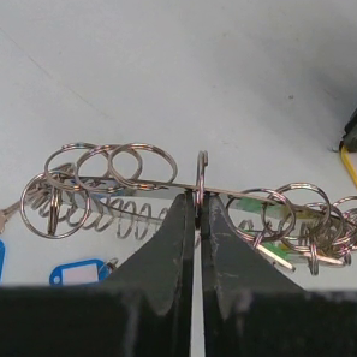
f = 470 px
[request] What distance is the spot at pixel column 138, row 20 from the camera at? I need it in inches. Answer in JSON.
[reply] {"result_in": 17.6}
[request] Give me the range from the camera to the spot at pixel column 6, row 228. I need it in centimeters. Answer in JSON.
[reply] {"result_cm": 40.9}
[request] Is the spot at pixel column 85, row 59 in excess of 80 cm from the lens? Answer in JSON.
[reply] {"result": false}
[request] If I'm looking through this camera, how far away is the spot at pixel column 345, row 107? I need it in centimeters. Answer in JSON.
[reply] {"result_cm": 38.9}
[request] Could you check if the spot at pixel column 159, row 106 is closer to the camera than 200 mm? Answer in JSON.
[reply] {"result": false}
